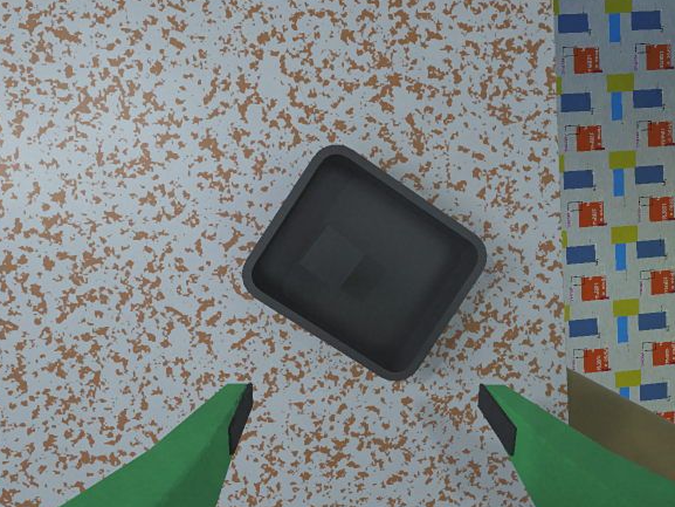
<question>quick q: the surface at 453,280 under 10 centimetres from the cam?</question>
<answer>No.</answer>
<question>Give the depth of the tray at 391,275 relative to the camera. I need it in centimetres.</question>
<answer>It's roughly 26.9 centimetres from the lens.</answer>
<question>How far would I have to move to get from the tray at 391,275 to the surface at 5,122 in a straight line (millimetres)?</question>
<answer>They're about 299 millimetres apart.</answer>
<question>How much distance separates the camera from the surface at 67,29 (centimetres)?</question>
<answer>Approximately 24.9 centimetres.</answer>
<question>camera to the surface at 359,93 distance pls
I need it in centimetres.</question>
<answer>Around 26.4 centimetres.</answer>
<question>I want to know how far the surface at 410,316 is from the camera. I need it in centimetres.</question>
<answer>It's roughly 27.1 centimetres from the lens.</answer>
